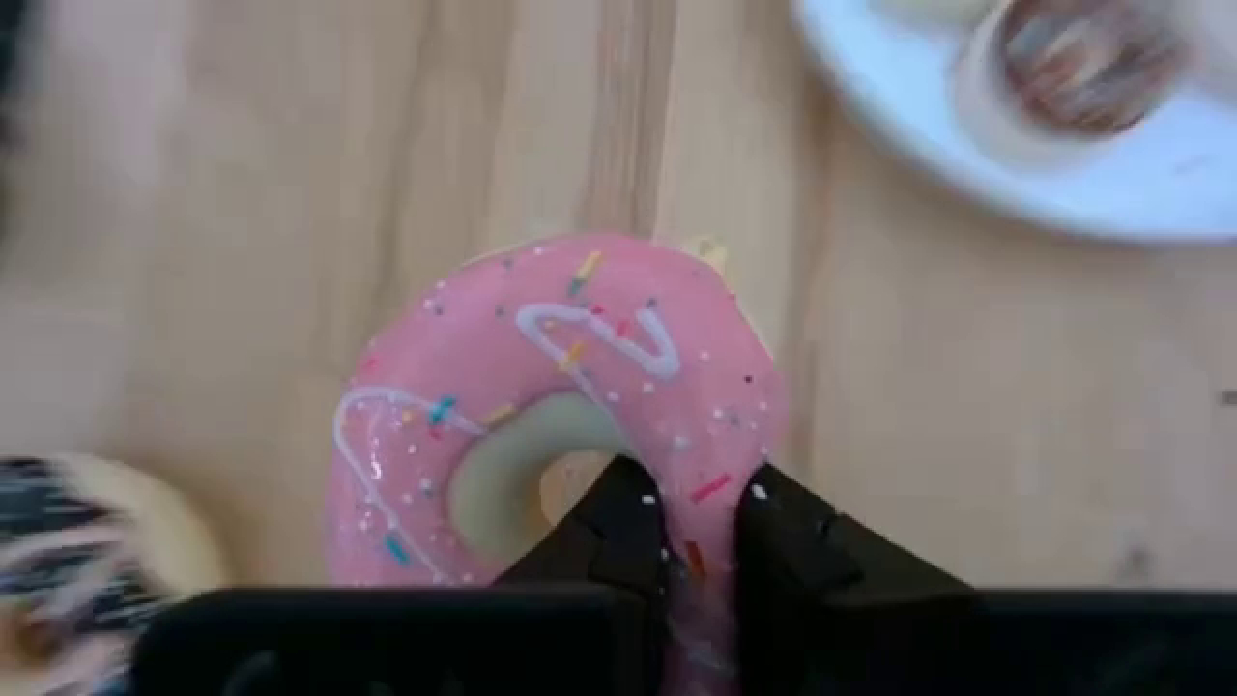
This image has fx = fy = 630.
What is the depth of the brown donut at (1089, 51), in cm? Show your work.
Physical size ~ 5.3 cm
Edges: (1000, 68), (1181, 68)
Size in the image = 1181 - 1000 = 181 px
Distance = focal length * physical size / size in the image = 630 * 5.3 / 181 = 18.4 cm
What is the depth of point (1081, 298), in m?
0.17
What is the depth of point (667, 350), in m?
0.09
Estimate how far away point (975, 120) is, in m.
0.17
